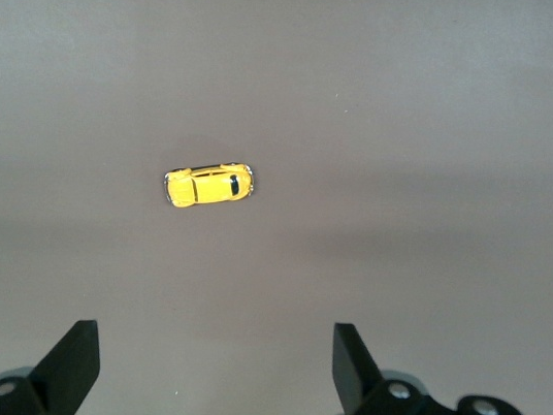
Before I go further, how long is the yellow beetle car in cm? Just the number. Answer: 11.2
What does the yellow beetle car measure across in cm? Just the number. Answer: 4.6
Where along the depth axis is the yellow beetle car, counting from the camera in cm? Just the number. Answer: 48.9
